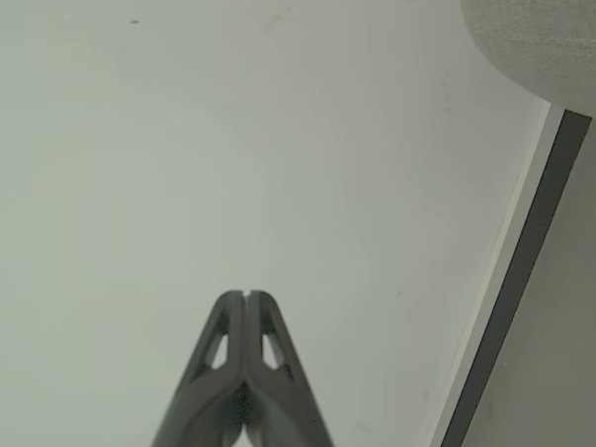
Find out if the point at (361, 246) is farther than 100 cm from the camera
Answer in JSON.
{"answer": false}
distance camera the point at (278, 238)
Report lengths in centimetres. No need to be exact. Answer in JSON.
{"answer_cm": 69}
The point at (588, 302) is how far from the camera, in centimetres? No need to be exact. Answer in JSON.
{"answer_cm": 66}
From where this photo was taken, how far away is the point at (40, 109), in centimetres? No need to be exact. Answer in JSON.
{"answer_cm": 57}
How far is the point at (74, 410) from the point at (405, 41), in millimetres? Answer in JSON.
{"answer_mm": 738}
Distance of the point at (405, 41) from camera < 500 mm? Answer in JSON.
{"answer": false}
